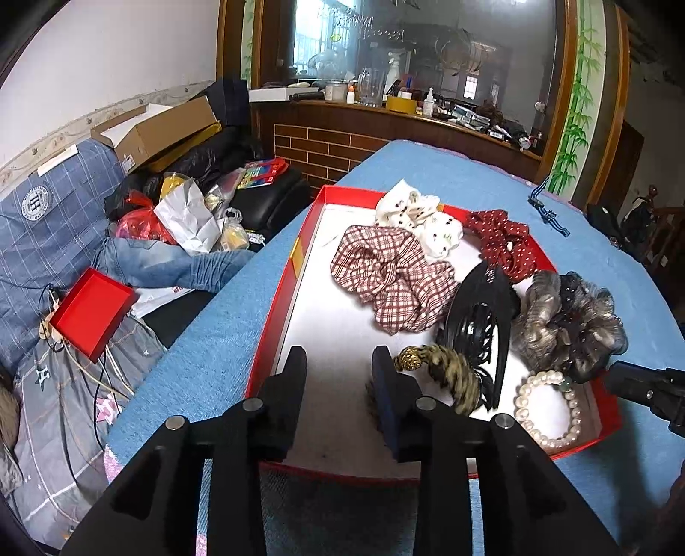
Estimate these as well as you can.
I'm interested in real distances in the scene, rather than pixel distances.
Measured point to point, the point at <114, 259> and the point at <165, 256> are 19.3 centimetres apart.
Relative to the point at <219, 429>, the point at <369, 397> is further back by 7.7 centimetres.
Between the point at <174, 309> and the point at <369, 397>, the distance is 63.5 centimetres.
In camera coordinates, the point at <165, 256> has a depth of 60.8 centimetres.
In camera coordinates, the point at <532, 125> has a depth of 66.4 centimetres.
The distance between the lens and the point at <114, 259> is 56.3 centimetres.
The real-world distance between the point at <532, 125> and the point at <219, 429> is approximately 118.3 centimetres.
